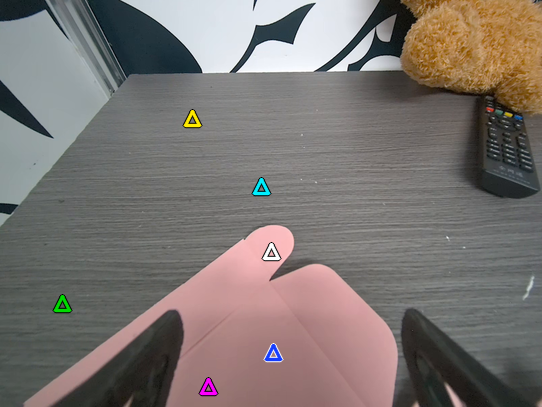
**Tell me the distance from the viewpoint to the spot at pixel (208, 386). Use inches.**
5.4 inches

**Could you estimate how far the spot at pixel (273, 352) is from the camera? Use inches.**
5.7 inches

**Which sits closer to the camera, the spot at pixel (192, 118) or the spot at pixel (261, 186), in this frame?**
The spot at pixel (261, 186)

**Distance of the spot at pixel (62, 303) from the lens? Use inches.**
7.0 inches

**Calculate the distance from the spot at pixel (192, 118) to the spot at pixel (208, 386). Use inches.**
10.9 inches

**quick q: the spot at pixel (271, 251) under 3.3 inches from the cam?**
No

